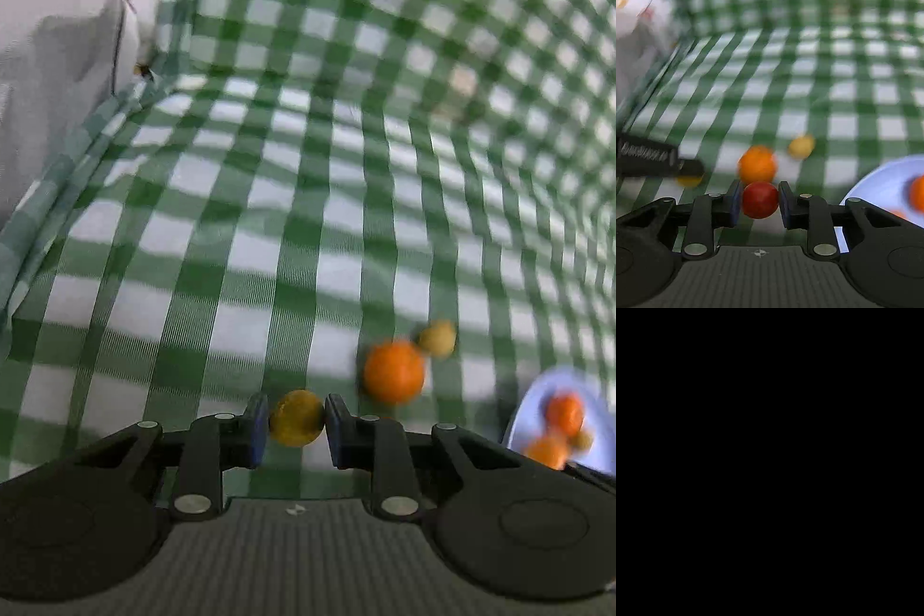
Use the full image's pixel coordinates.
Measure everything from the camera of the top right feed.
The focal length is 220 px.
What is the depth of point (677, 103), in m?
0.322
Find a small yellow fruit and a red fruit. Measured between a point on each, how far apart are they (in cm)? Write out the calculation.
Small yellow fruit: pixel (801, 146), depth ≈ 22.2 cm
Red fruit: pixel (760, 199), depth ≈ 12.6 cm
Gap across the image ≈ 4.9 cm
Depth gap = 22.2 - 12.6 = 9.6 cm
Total distance = sqrt(gap across the image^2 + depth gap^2) = sqrt(4.9^2 + 9.6^2) = 10.8 cm
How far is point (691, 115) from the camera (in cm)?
29.9
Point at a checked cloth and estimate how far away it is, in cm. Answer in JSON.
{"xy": [851, 84], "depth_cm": 27.5}
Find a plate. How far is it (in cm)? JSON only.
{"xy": [895, 172], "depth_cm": 17.1}
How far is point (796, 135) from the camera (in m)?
0.249
